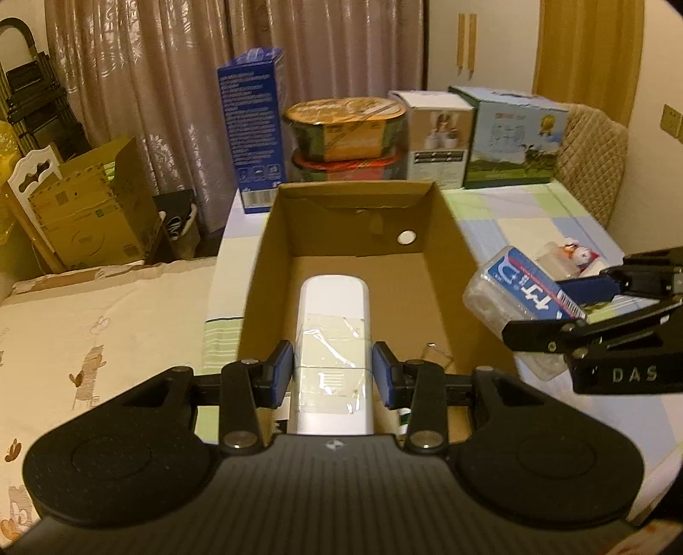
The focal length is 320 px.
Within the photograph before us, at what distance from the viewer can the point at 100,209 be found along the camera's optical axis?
82.7cm

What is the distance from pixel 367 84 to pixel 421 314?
50.54 inches

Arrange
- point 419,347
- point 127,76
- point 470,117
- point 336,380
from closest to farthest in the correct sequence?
point 336,380 < point 419,347 < point 470,117 < point 127,76

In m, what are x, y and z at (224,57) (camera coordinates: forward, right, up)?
(1.124, -0.489, 0.943)

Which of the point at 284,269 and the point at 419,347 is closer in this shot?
the point at 419,347

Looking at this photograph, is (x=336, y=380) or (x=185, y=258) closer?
(x=336, y=380)

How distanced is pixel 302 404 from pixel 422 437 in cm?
8.2

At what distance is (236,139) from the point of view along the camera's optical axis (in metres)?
0.476

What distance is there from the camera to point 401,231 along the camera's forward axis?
457 millimetres

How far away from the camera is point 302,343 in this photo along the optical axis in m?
0.152

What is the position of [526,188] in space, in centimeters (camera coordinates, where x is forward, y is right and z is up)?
(62.9, 45.0, 19.0)

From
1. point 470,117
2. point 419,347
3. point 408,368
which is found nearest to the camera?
point 408,368

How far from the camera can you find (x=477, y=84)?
0.880 meters

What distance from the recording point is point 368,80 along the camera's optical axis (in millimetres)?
1283

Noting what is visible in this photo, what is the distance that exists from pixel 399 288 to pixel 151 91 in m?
1.515

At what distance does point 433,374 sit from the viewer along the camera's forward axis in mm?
93

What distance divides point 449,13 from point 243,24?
2.730 ft

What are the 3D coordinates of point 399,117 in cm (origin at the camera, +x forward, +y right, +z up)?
(48.2, 10.9, 25.4)

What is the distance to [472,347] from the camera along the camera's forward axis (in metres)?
0.296

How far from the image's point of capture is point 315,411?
5.09 inches

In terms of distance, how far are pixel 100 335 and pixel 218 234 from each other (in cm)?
107.6

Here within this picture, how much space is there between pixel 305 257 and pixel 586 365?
42.5 cm

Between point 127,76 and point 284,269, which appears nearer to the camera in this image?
point 284,269
